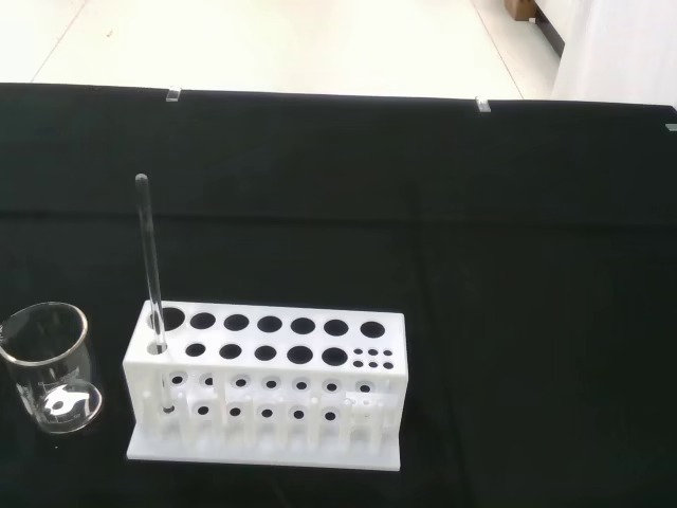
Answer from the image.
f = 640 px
Q1. Compute the norm of the vector from the rack at (266, 384) to the rod at (150, 257).
(A) 14.3 cm (B) 7.7 cm
A1. A

Q2. Could you estimate how far the rod at (150, 257) is from the camera?
(A) 47.5 cm (B) 89.1 cm
A2. A

Q3. Depth to the rack at (266, 384), please.
(A) 36.0 cm (B) 53.3 cm (C) 79.1 cm
A3. B

Q4. Check if the spot at (331, 67) is closer to camera than the spot at (583, 282).
(A) Yes (B) No
A4. B

Q5. Range to the spot at (619, 370)?
(A) 65.6 cm (B) 28.0 cm (C) 42.8 cm
A5. A

Q6. please estimate depth for the spot at (398, 271)
(A) 74.9 cm (B) 111.8 cm
A6. A

